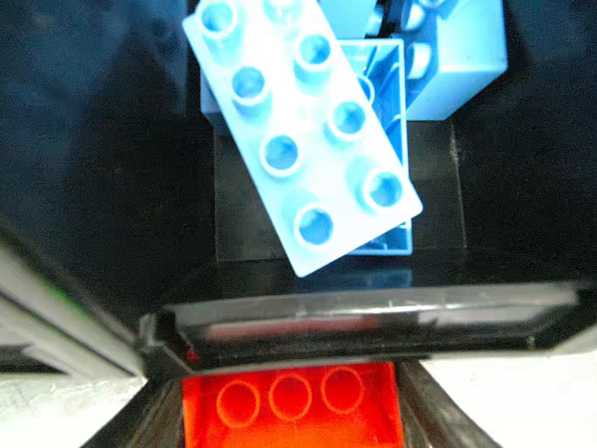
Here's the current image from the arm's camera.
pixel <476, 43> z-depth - 7.1 cm
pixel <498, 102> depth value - 8.2 cm
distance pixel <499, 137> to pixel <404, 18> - 4.8 cm
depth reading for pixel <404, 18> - 7.6 cm
